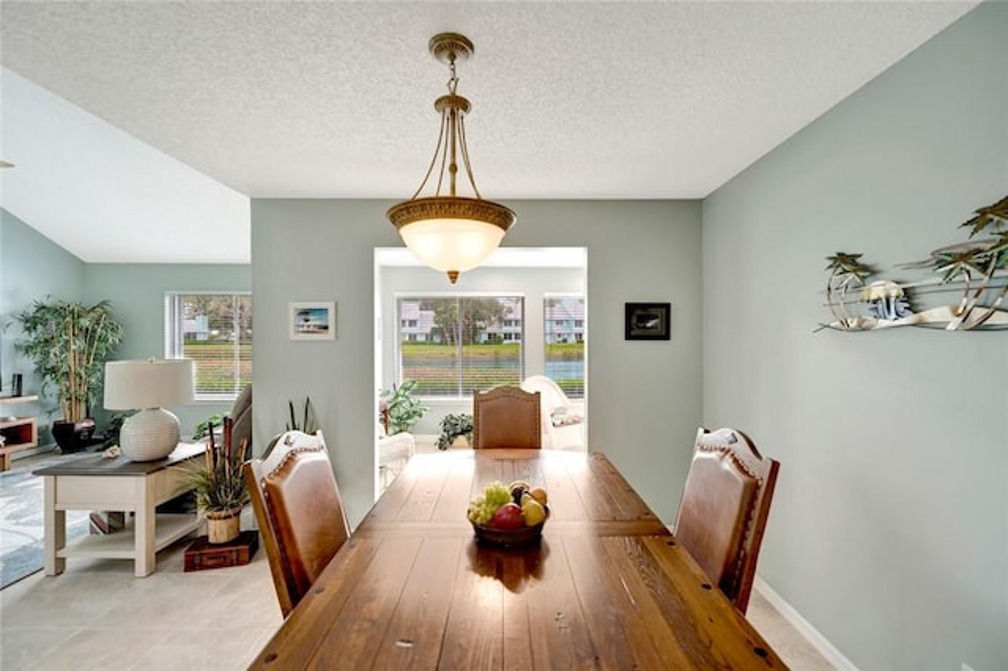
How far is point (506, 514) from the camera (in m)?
1.476
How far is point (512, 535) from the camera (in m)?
1.492
